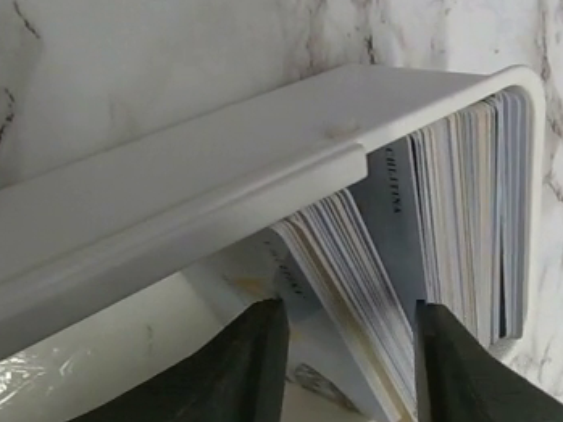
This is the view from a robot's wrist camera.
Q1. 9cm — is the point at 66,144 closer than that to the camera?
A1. No.

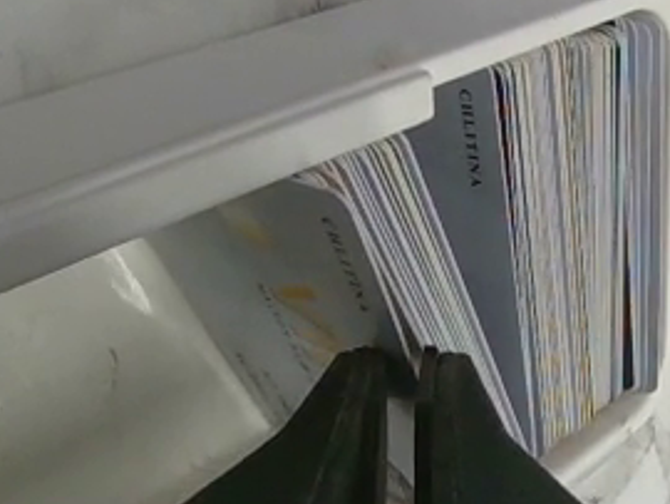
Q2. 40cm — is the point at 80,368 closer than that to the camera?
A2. Yes.

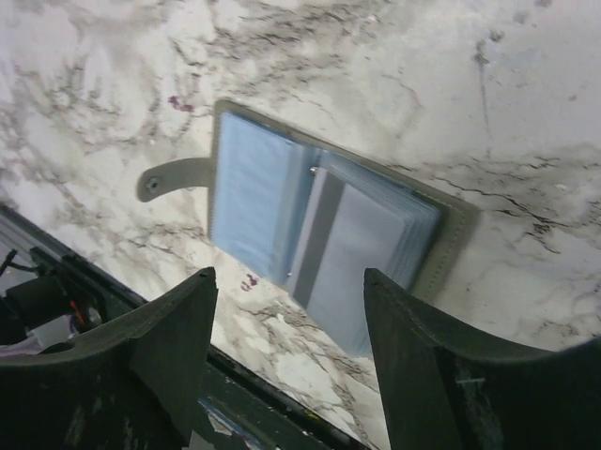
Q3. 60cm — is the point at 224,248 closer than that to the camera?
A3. Yes.

